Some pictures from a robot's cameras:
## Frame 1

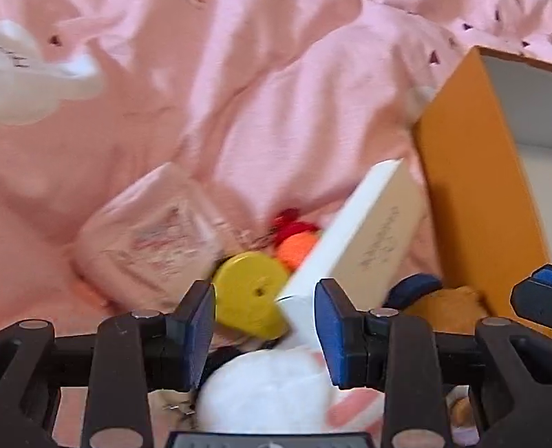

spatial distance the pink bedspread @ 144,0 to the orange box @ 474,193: 29.9 centimetres
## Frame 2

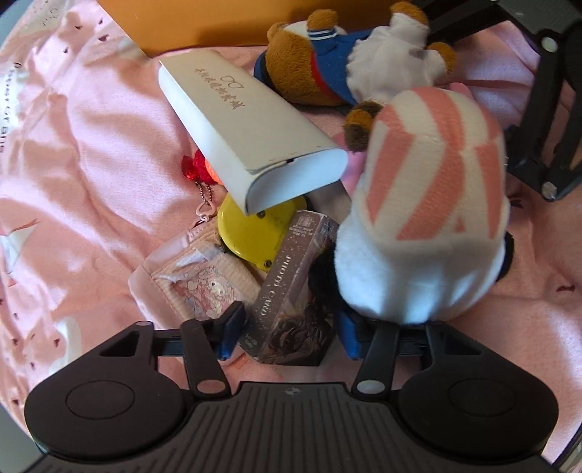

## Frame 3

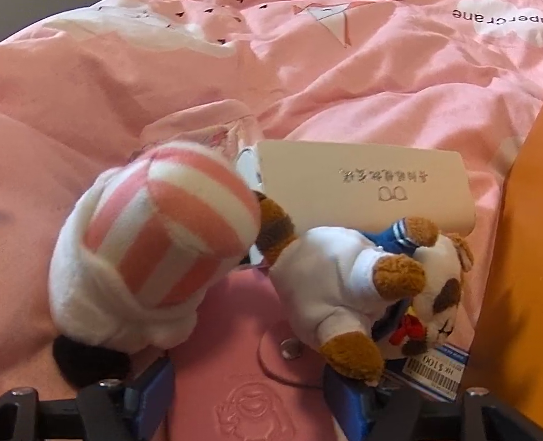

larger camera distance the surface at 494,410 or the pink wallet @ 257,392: the pink wallet @ 257,392
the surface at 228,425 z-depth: 13.2 centimetres
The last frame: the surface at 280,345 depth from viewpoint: 15.2 centimetres
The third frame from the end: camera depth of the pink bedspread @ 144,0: 38.6 centimetres
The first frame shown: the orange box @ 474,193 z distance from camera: 34.9 centimetres
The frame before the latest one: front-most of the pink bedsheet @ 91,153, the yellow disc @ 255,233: the yellow disc
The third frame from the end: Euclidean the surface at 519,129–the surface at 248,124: 26.5 centimetres
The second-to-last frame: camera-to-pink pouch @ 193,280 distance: 15.5 centimetres
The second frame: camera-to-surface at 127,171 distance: 17.4 centimetres
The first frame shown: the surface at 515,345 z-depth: 8.9 centimetres
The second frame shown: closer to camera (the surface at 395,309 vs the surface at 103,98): the surface at 395,309
